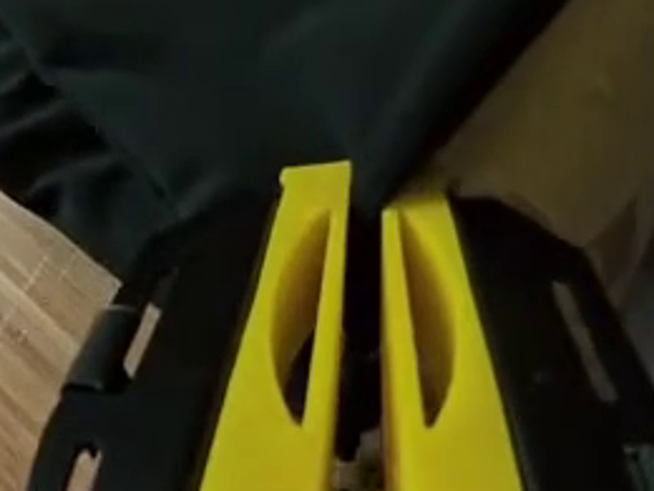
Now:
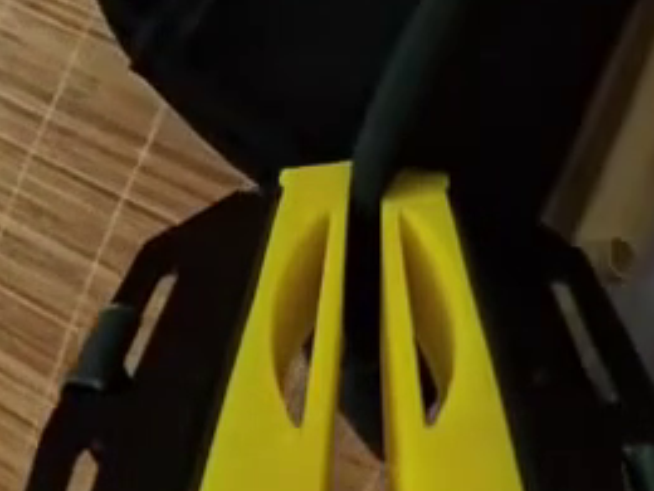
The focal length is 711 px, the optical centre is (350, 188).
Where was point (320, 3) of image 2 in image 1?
out of view
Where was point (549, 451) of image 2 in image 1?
on the gripper
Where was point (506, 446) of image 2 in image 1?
on the gripper
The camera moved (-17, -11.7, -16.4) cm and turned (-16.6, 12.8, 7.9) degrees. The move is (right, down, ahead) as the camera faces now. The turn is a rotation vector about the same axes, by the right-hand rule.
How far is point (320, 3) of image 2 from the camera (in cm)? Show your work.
Same point in image 1: out of view, so can't triangulate
Depth by eye: about 40.5 cm
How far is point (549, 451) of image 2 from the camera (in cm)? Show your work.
Same point in image 1: it moves with the camera, so can't triangulate
Depth by eye: about 7.6 cm
